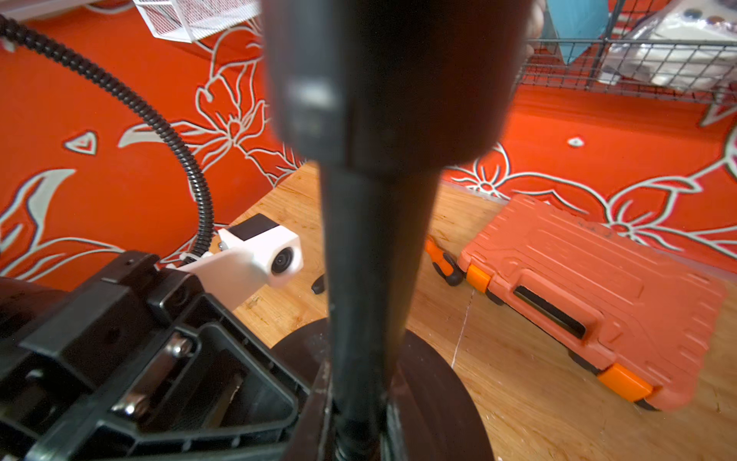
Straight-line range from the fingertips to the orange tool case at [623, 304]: 413 mm.
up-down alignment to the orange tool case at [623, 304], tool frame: Down 145 mm.
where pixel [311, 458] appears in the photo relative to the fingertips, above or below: Below.
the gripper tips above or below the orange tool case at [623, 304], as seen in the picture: Below.
